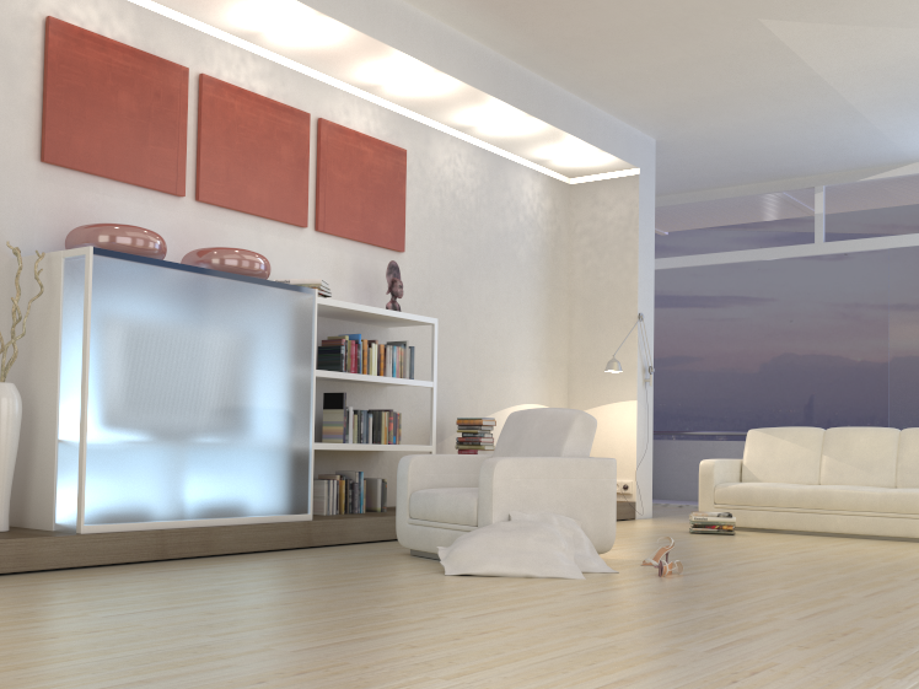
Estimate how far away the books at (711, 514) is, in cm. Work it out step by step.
Opposite edges: (689, 515), (732, 514)
Physical size ≈ 33.0 cm
Size in pixels = √((732 - 689)² + (515 - 514)²) = 43 px
Focal length ≈ 1090 px
Depth = focal length · physical size / size in pixels = 1090 · 33.0 / 43 = 836.5 cm
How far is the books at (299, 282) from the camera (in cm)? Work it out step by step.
Opposite edges: (274, 281), (326, 281)
Physical size ≈ 34.3 cm
Size in pixels = 326 - 274 = 52 px
Depth = focal length · physical size / size in pixels = 1090 · 34.3 / 52 = 719.0 cm
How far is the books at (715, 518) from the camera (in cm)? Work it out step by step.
Opposite edges: (689, 517), (734, 517)
Physical size ≈ 34.9 cm
Size in pixels = 734 - 689 = 45 px
Depth = focal length · physical size / size in pixels = 1090 · 34.9 / 45 = 845.4 cm
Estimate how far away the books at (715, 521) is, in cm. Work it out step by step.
Opposite edges: (689, 521), (735, 521)
Physical size ≈ 35.2 cm
Size in pixels = 735 - 689 = 46 px
Depth = focal length · physical size / size in pixels = 1090 · 35.2 / 46 = 834.1 cm
